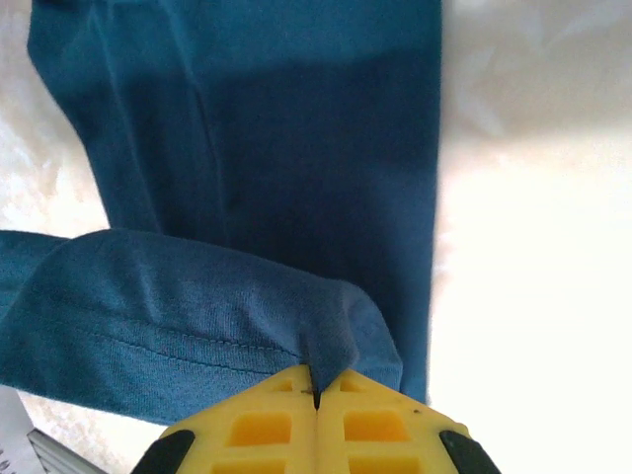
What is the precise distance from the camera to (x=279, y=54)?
0.472 ft

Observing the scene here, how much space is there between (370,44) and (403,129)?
3.0 cm

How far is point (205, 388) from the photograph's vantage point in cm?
11.4

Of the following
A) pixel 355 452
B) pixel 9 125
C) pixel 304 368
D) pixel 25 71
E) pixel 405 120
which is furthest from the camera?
pixel 9 125

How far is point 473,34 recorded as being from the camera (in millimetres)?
115

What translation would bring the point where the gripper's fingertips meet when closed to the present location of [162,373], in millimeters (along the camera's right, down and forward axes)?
(-46, 4, 21)

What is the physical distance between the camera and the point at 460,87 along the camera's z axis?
0.399ft

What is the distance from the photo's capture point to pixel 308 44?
0.136 m

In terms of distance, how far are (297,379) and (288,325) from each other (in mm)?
21

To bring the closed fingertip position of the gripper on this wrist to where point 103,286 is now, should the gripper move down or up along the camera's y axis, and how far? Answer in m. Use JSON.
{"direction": "up", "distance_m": 0.021}

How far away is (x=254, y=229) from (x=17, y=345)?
9.7cm

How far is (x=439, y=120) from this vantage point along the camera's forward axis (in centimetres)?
12.7

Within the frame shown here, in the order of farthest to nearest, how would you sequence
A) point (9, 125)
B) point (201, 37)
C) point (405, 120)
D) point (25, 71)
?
point (9, 125) > point (25, 71) > point (201, 37) > point (405, 120)

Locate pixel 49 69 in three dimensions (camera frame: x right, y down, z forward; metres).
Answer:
(-0.144, -0.093, 0.207)

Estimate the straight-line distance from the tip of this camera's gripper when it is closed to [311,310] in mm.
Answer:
19

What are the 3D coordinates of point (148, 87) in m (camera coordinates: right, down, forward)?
(-0.080, -0.074, 0.184)

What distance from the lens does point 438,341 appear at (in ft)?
0.523

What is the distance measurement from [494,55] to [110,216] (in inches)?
8.77

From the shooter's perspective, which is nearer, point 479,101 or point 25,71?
point 479,101

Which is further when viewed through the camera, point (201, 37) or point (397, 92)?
point (201, 37)

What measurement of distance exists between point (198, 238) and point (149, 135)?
5.7cm

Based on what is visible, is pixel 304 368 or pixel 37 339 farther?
pixel 37 339

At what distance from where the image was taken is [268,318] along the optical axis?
107 mm

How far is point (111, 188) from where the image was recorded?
230 millimetres

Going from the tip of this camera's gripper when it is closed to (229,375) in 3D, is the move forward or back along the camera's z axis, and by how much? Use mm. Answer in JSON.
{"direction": "forward", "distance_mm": 18}

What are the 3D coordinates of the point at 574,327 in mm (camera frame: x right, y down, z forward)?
(87, 29, 130)

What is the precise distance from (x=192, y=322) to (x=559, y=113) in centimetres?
12.3
